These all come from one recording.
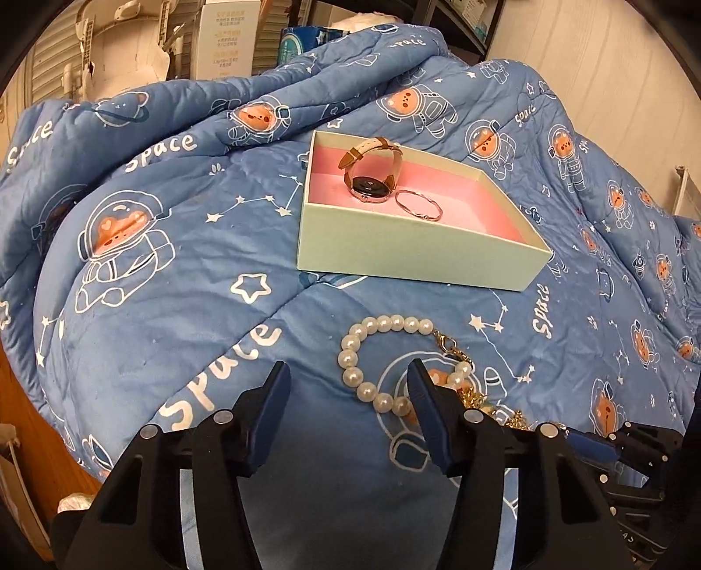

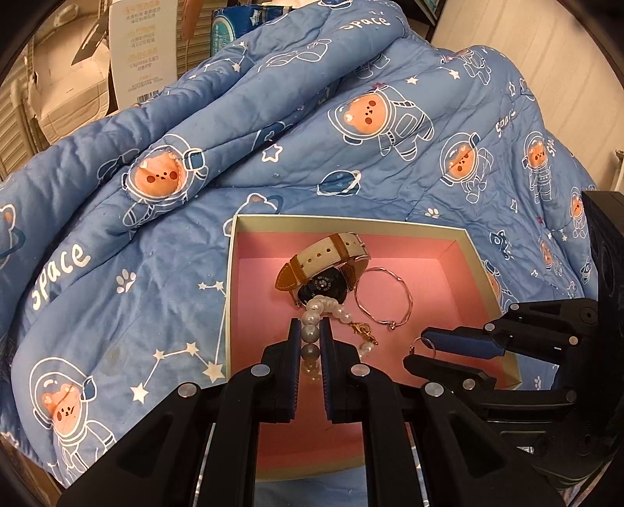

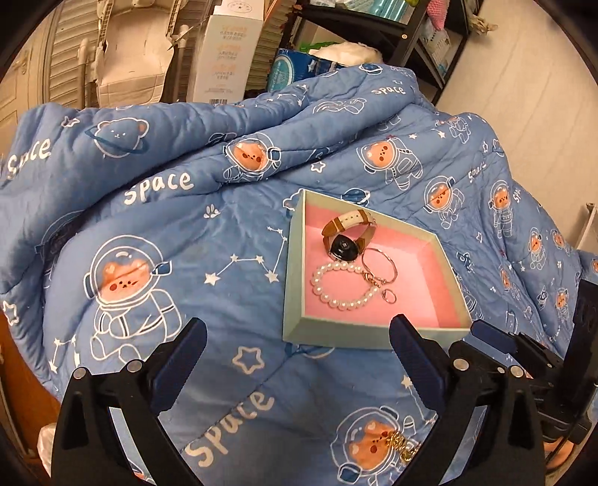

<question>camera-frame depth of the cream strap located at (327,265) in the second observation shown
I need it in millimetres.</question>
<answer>128 mm</answer>
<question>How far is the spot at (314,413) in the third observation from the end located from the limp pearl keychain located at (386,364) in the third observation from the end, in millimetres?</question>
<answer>46 mm</answer>
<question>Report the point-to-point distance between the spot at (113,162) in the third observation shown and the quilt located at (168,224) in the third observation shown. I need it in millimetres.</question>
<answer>80 mm</answer>
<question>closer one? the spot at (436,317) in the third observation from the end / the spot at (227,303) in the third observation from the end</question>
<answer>the spot at (227,303) in the third observation from the end</answer>
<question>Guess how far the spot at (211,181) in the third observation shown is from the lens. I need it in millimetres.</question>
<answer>221 mm</answer>
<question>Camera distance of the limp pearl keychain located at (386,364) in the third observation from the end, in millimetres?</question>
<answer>136 mm</answer>
